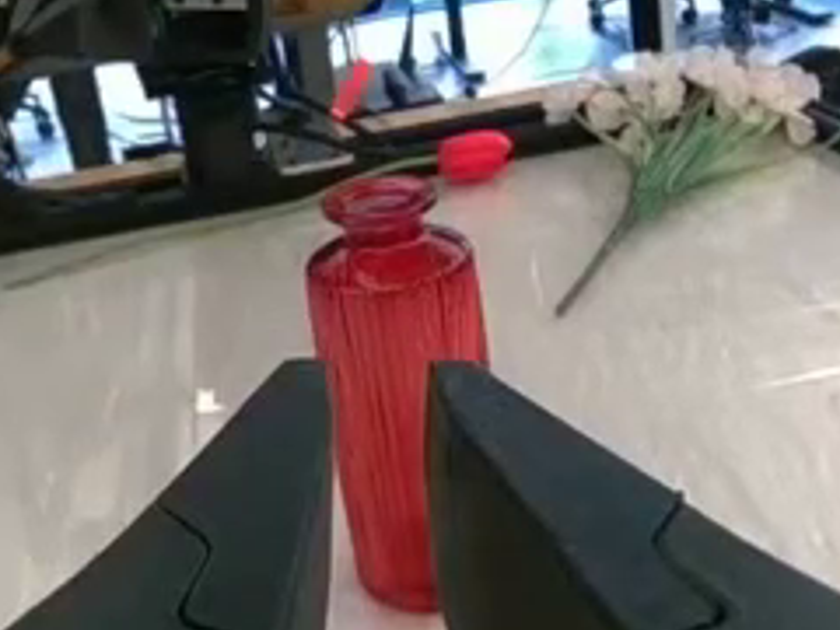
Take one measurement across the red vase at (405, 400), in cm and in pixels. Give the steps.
Actual size ≈ 13.8 cm
Opposite edges: (381, 176), (429, 611)
Size in pixels = √((429 − 381)² + (611 − 176)²) = 438 px
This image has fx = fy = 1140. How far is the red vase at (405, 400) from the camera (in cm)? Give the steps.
Depth = focal length × actual size / size in pixels = 1140 × 13.8 / 438 = 35.9 cm
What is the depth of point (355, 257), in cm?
33.5
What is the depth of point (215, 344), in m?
0.577
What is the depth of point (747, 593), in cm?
6.4
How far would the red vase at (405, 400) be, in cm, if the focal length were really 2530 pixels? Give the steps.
Depth = focal length × actual size / size in pixels = 2530 × 13.8 / 438 = 79.7 cm
